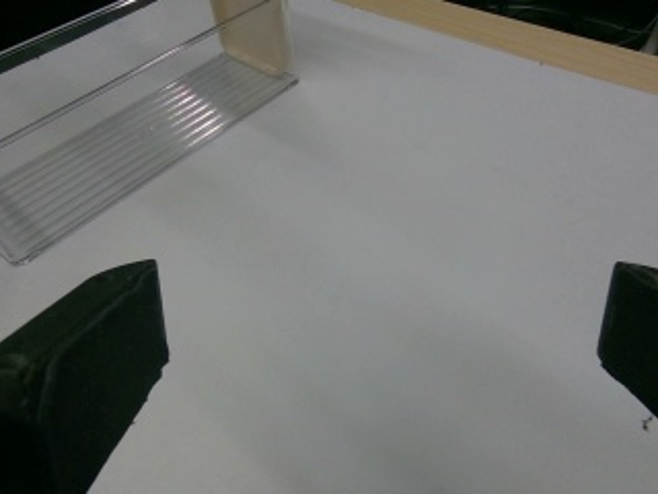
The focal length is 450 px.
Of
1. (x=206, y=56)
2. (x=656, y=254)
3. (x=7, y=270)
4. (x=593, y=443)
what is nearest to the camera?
(x=593, y=443)

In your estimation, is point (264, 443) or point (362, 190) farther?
point (362, 190)

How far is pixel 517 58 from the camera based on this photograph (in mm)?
366

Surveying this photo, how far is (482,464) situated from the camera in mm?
183

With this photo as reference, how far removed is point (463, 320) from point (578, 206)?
10.8 centimetres

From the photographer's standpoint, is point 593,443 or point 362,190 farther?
point 362,190

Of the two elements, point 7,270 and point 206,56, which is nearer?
point 7,270

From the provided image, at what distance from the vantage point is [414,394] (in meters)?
0.205

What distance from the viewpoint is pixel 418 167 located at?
0.297m

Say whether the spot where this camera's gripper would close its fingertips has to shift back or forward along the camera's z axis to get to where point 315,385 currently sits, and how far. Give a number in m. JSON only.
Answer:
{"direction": "forward", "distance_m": 0.100}

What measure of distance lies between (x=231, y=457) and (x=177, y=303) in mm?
91

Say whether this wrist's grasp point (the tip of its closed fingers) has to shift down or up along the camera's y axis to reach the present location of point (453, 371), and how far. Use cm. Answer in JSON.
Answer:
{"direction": "down", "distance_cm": 5.2}

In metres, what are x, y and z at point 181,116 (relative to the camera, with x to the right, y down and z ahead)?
(-0.117, -0.104, 0.360)

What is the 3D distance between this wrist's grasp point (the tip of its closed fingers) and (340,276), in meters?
0.138

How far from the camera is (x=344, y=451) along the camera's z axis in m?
0.193

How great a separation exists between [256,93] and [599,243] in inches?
10.80

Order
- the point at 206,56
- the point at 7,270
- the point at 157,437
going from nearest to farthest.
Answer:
the point at 157,437 → the point at 7,270 → the point at 206,56

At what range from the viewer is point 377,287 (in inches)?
9.55

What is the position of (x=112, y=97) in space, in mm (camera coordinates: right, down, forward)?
(-186, -128, 387)

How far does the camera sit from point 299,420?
0.203 m

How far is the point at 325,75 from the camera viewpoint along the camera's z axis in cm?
37.8

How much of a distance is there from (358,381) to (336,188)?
131 mm

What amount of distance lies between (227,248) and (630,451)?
0.223 meters

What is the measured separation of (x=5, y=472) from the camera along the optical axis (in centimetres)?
5.5

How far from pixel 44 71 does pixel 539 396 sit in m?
0.490

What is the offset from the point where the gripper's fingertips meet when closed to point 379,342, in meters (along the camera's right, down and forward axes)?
(0.014, 0.041, 0.111)

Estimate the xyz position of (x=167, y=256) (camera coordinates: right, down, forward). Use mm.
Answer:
(-97, 6, 272)
